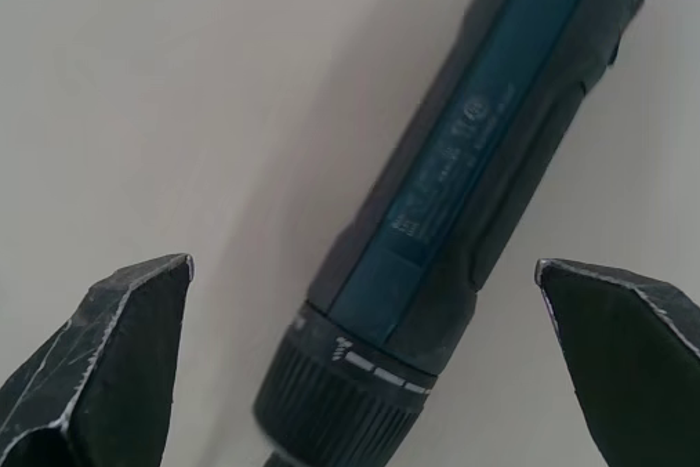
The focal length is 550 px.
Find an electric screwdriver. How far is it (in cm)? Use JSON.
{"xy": [369, 341], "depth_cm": 11.2}
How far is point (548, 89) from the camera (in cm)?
12.3
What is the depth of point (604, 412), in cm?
8.3
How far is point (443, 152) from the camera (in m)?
0.117
